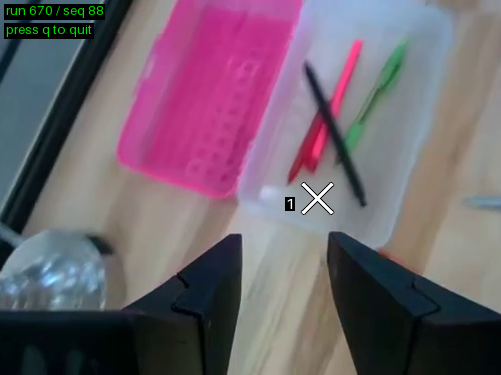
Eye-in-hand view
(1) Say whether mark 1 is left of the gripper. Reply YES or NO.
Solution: NO
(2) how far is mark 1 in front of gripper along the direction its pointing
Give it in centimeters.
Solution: 19.3 centimeters
